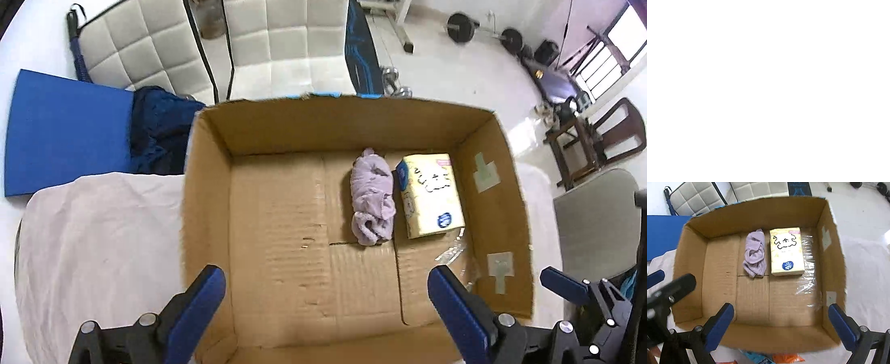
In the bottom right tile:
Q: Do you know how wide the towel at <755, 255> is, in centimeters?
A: 5
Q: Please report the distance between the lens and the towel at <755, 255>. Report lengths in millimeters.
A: 244
